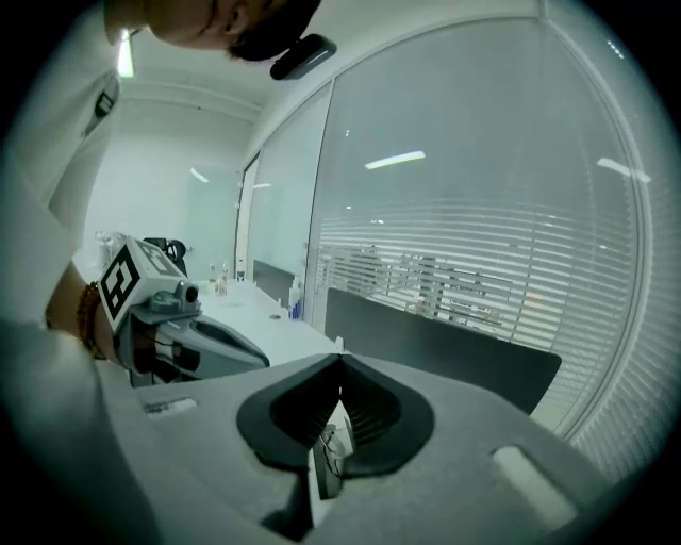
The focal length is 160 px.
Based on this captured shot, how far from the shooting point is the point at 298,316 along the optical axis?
84.4 cm

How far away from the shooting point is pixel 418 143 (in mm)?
413

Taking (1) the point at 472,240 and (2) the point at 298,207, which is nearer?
(1) the point at 472,240

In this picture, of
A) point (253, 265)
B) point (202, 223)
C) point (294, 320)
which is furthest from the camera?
point (202, 223)

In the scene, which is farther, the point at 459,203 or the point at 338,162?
the point at 338,162

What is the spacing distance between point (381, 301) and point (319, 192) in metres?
0.592

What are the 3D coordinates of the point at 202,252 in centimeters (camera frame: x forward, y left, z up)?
(198.0, 210.1, 32.2)

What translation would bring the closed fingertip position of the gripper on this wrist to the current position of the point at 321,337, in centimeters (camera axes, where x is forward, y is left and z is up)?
(61.0, 8.4, -24.5)

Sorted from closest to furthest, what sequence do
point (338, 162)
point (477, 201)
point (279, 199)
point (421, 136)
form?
point (477, 201) < point (421, 136) < point (338, 162) < point (279, 199)

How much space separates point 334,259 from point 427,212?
1.311ft

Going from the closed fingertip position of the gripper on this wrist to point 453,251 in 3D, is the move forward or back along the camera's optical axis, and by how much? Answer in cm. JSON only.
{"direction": "forward", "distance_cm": 27.7}

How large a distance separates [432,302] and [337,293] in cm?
35.9

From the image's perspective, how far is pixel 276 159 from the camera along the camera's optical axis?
1.150 metres

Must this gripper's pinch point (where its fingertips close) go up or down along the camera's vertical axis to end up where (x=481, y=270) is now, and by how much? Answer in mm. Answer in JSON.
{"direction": "up", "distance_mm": 61}

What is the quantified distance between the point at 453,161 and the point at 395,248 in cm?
32.4

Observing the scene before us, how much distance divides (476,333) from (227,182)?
10.285ft

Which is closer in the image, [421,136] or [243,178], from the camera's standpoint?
[421,136]

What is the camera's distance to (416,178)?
0.434 metres

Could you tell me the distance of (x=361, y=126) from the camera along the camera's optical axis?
554mm

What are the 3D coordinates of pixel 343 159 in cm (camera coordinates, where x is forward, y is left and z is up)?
(63.0, -0.8, 51.5)

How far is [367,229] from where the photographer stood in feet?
1.853

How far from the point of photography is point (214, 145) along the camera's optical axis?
1740 millimetres

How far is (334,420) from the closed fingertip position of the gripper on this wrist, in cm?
38.6

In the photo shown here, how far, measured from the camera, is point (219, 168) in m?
1.887

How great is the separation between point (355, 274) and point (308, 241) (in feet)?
1.129

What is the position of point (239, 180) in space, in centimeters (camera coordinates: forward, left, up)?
(209.2, 161.2, 148.8)

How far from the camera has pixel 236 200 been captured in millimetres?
2136
